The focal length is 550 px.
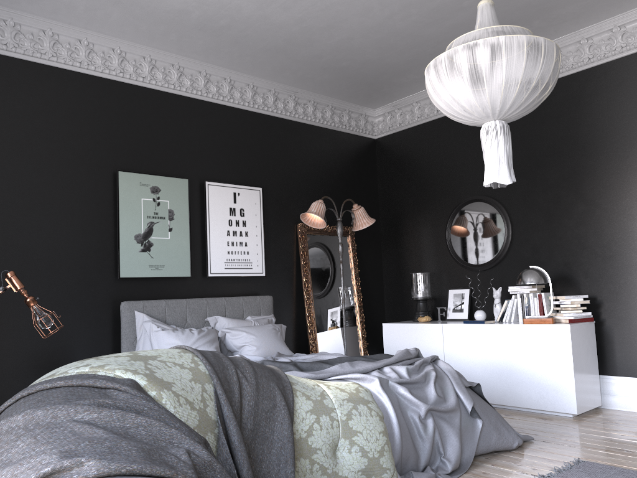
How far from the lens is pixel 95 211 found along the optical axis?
531 centimetres

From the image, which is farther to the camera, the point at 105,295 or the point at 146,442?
the point at 105,295

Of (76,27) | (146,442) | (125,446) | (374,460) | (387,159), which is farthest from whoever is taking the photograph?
(387,159)

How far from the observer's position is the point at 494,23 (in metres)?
3.27

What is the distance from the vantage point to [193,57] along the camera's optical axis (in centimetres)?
600

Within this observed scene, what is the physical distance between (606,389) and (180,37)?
5582 mm

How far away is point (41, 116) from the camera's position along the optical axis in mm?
5067

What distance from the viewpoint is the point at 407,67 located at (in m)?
6.52

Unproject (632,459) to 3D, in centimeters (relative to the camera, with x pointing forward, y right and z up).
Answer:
(393, 224, -149)

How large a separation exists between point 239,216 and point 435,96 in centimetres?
348

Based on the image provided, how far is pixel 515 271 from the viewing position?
639cm

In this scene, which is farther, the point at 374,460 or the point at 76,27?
the point at 76,27

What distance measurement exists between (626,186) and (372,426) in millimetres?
4890

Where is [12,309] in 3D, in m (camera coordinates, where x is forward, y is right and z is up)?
(4.76, -2.64, -0.51)

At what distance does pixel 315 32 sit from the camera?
555cm

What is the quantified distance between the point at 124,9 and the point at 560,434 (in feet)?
17.5

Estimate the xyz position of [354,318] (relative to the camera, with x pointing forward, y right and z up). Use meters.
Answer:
(7.28, 0.47, -0.90)

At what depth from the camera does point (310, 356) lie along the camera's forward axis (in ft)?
16.2

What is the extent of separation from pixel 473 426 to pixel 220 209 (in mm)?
3535

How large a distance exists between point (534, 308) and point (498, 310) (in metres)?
0.42

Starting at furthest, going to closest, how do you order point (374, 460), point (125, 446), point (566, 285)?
point (566, 285) > point (374, 460) > point (125, 446)

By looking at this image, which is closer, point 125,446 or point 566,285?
point 125,446

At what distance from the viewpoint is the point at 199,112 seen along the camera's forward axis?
20.3 ft
